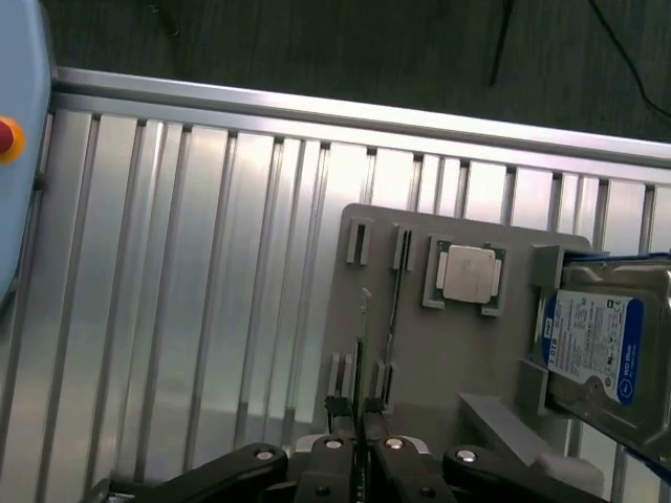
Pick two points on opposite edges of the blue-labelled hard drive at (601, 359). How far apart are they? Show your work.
Actual size ≈ 10.7 cm
Opposite edges: (601, 256), (601, 431)
Apparent size = 431 − 256 = 175 px
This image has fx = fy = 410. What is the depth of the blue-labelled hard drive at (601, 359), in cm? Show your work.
Depth = focal length × actual size / apparent size = 410 × 10.7 / 175 = 25.1 cm
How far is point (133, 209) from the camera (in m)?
0.348
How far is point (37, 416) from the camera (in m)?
0.338
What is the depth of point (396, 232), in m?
0.338
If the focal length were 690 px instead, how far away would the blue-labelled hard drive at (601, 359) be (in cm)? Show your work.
Depth = focal length × actual size / apparent size = 690 × 10.7 / 175 = 42.2 cm
